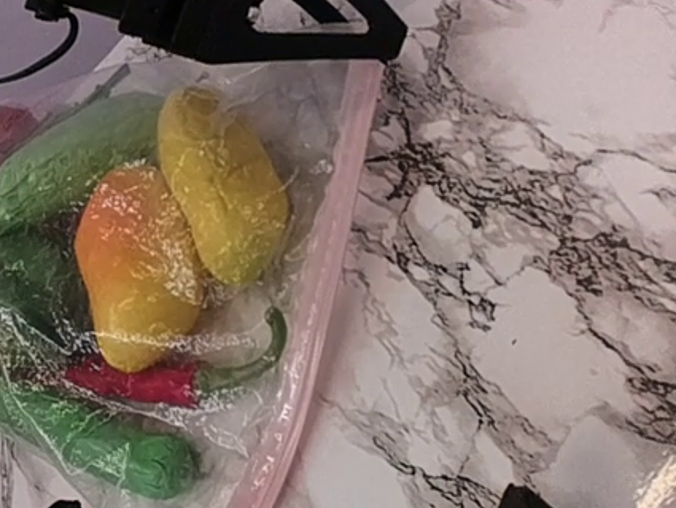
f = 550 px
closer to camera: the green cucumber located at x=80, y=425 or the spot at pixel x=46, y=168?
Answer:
green cucumber located at x=80, y=425
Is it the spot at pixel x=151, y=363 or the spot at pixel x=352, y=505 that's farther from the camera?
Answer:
spot at pixel x=151, y=363
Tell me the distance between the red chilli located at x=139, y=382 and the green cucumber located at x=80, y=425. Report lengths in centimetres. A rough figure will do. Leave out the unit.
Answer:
4
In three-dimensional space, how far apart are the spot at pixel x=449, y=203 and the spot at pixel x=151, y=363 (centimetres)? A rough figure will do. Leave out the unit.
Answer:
14
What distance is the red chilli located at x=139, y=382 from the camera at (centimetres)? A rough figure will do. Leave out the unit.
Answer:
23
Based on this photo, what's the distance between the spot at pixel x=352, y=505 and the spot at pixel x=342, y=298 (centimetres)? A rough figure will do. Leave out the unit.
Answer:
8
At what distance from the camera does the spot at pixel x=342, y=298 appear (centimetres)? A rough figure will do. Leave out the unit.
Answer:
23
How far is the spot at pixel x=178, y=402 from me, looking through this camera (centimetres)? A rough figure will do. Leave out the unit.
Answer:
22
